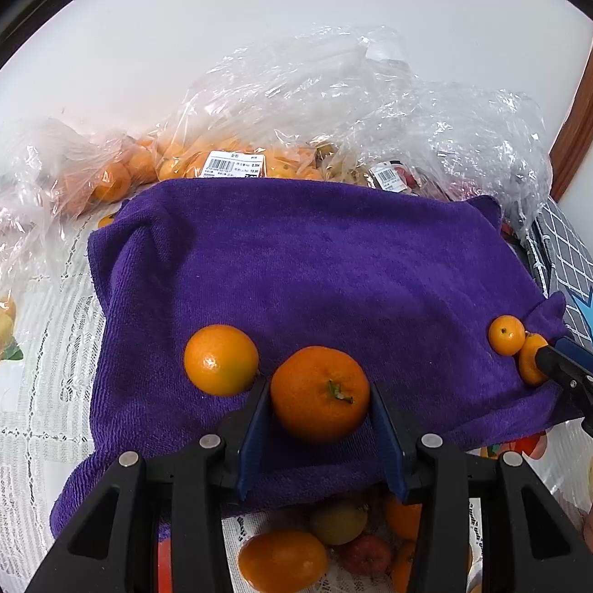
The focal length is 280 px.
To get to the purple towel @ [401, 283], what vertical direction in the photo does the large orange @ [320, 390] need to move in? Up.
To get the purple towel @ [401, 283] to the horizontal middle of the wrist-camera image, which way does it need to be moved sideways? Left.
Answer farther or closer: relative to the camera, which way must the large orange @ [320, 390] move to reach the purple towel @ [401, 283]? Farther.
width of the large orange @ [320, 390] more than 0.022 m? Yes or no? Yes.
